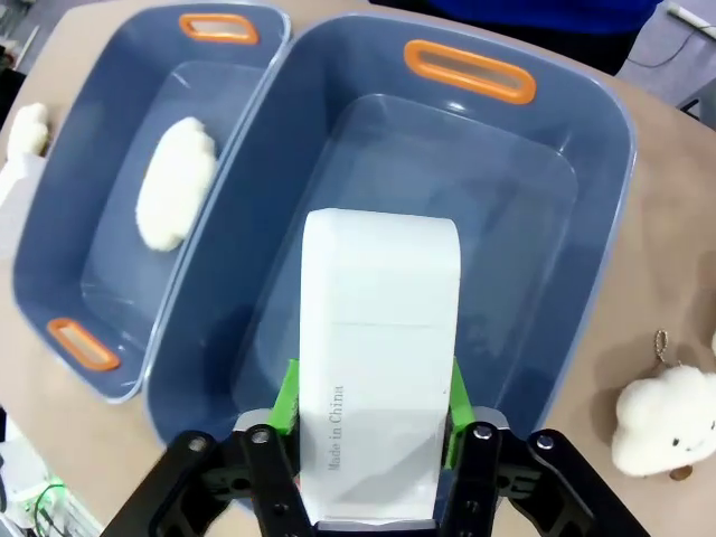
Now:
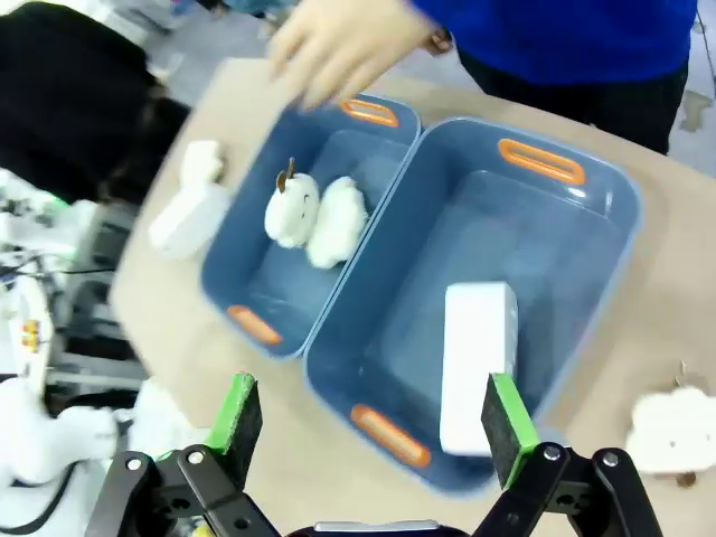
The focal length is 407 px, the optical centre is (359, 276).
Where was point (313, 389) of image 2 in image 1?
[160, 437]
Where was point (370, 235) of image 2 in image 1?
[217, 192]
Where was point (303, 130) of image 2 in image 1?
[136, 67]
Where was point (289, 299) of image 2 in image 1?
[127, 296]
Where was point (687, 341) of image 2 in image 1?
[667, 306]
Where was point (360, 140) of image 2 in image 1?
[208, 72]
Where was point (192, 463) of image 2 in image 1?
on the gripper
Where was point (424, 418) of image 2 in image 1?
hidden
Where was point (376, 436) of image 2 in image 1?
hidden
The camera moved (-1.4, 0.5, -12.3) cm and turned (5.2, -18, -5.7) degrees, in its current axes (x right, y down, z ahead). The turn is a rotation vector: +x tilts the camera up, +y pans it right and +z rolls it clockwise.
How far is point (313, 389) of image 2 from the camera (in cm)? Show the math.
In image 1: (160, 437)
Lens distortion: too large to triangulate
Estimated depth ≈ 34.6 cm
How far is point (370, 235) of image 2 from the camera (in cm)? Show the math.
In image 1: (217, 192)
Lens distortion: too large to triangulate
Estimated depth ≈ 35.1 cm
